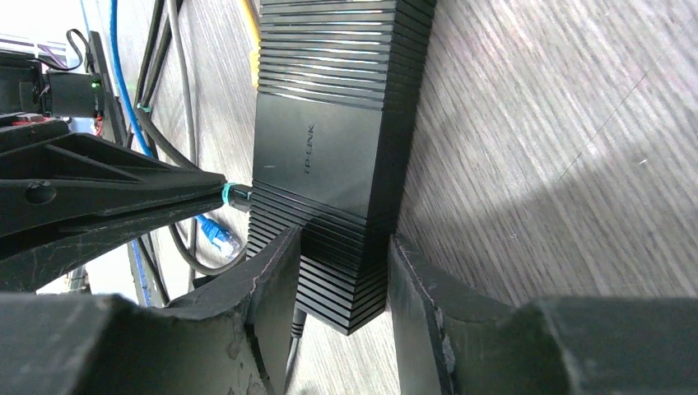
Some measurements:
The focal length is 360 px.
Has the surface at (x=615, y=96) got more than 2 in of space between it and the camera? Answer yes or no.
yes

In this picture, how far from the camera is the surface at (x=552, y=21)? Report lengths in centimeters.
10.3 cm

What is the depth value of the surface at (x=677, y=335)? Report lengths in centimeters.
3.2 cm

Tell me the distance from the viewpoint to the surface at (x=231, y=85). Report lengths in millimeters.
248 mm

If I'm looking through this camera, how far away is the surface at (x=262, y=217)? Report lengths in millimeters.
165 mm

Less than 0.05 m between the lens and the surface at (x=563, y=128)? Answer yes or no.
no

